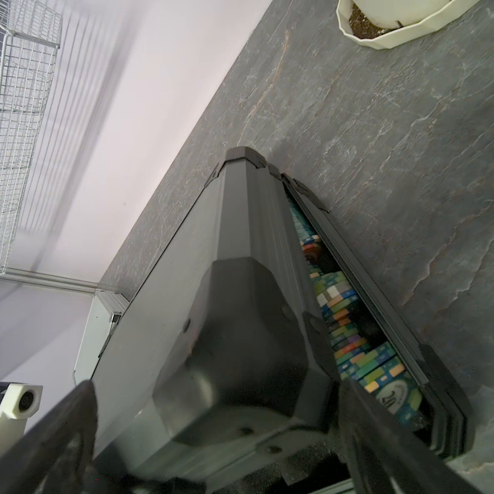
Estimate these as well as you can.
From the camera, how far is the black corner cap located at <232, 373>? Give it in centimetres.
Approx. 8.2cm
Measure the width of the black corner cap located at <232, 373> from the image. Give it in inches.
Approx. 1.7in
